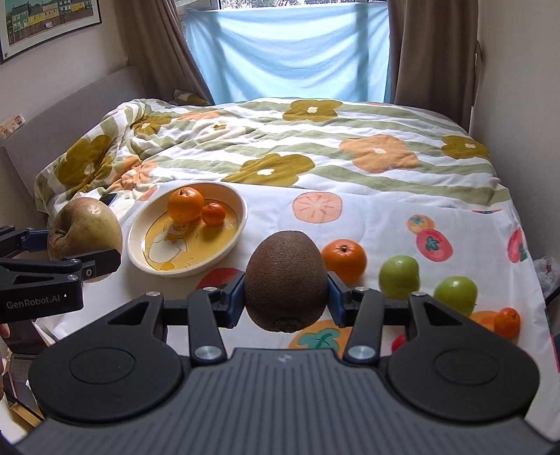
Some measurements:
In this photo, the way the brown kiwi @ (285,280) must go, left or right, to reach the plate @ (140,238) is left.
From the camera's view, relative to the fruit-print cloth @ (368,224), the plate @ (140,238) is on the left.
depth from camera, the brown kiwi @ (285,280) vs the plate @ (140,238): closer
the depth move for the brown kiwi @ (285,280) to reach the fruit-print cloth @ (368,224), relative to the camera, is farther
